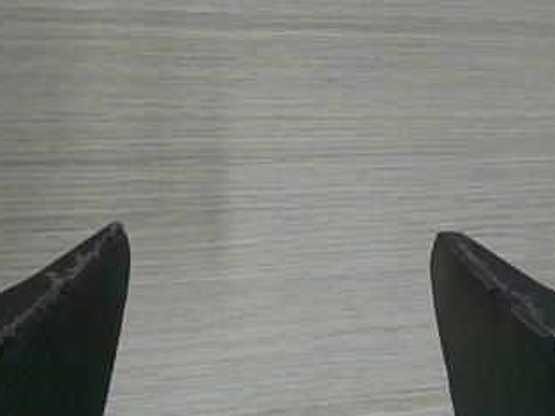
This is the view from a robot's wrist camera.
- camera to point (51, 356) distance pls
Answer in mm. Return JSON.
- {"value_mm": 102}
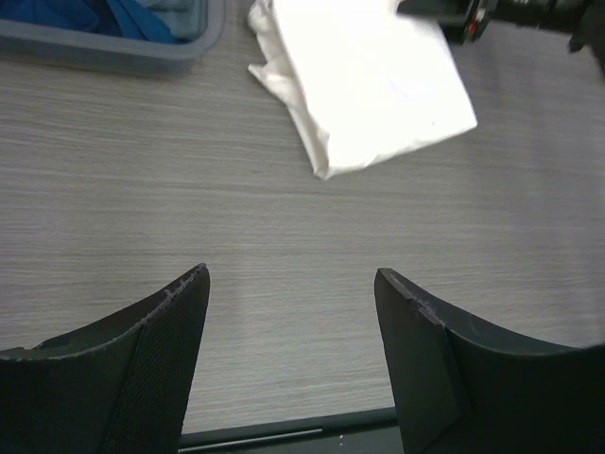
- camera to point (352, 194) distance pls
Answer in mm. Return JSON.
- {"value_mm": 413}
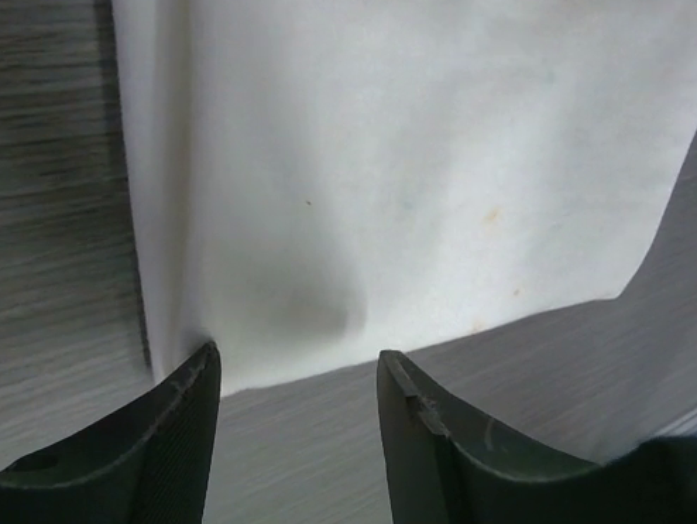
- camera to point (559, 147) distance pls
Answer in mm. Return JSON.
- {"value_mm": 179}
